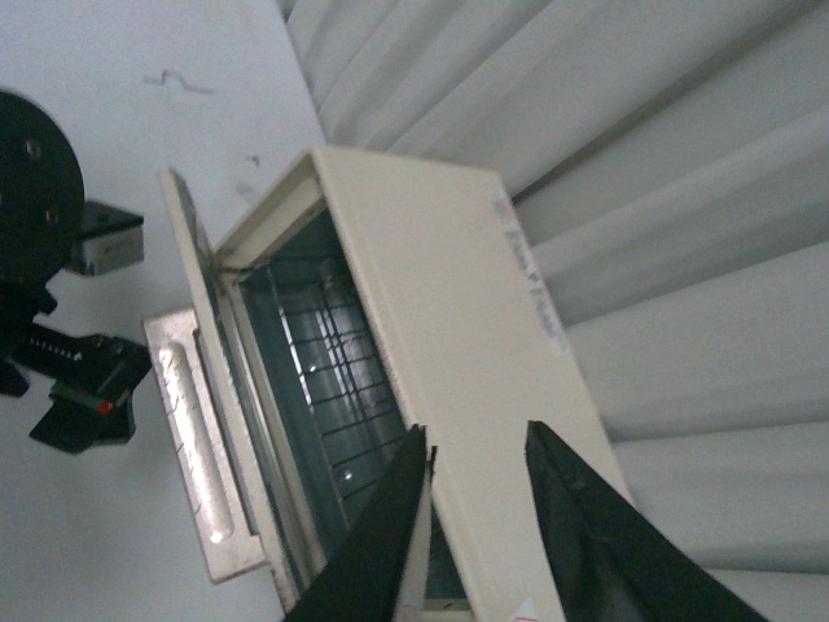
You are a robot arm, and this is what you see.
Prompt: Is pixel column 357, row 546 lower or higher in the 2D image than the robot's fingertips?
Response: In the 2D image, pixel column 357, row 546 appears lower than the robot's fingertips.

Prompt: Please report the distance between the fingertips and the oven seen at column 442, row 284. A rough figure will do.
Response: 245 mm from the fingertips.

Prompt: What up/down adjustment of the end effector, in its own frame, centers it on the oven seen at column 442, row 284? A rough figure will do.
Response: You'd move 82 mm down.

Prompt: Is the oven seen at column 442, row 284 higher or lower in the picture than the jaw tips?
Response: In the picture, the oven seen at column 442, row 284 appears higher than the jaw tips.

